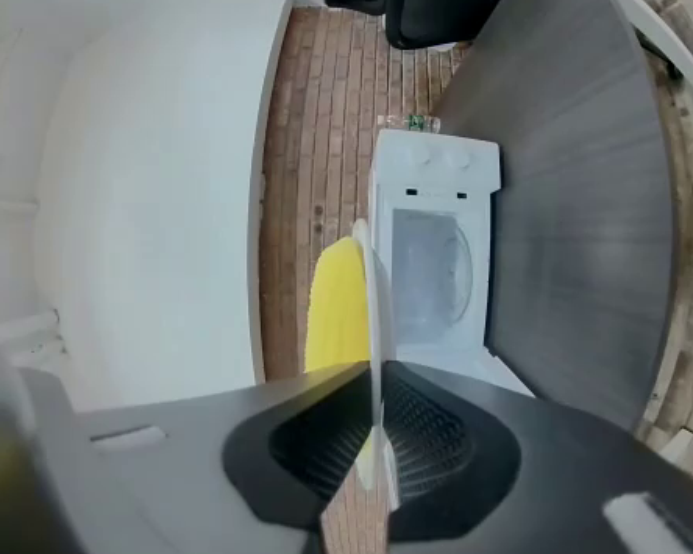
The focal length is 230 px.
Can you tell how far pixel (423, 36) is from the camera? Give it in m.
0.409

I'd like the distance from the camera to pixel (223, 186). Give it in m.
0.774

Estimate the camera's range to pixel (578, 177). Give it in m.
0.204

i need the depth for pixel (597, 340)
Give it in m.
0.192

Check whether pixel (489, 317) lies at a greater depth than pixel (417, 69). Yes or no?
no

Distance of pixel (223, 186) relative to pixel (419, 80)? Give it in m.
0.914

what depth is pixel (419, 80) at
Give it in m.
0.785

